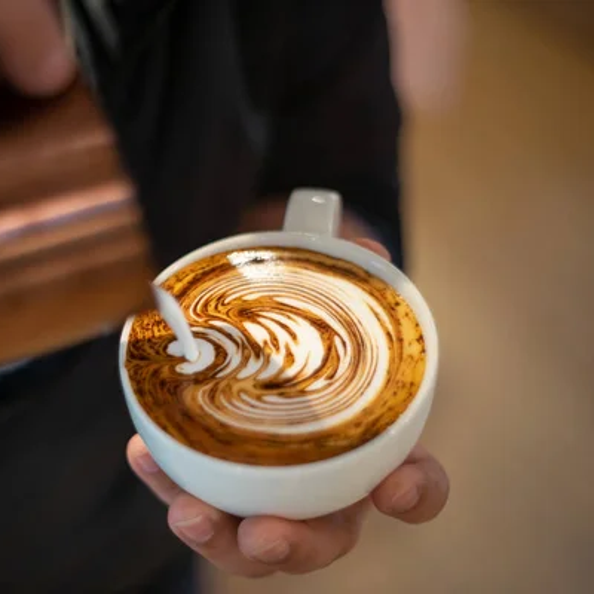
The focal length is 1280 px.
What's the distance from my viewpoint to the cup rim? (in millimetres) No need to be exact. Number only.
429
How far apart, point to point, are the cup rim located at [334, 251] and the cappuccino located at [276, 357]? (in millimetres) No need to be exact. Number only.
48
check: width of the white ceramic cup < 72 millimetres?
No
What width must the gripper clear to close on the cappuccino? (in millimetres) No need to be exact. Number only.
95
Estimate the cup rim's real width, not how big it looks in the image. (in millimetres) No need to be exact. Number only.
104
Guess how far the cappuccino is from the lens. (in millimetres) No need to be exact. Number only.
404
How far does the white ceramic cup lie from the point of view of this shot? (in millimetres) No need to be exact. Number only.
357
